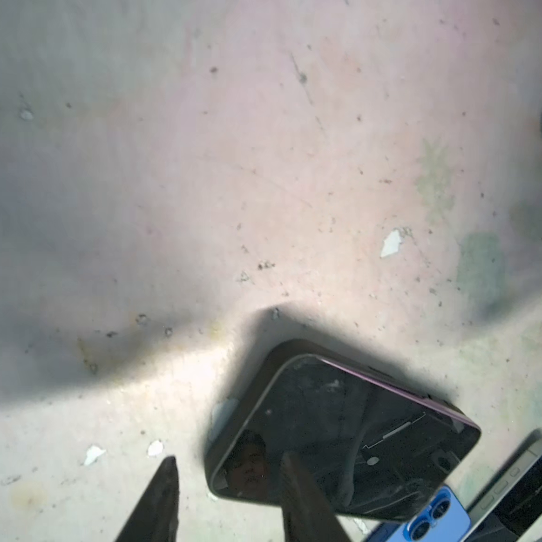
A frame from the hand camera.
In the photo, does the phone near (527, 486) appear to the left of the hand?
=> no
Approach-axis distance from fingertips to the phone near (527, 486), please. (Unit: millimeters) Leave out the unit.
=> 79
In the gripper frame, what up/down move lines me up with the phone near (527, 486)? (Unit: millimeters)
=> 134 down
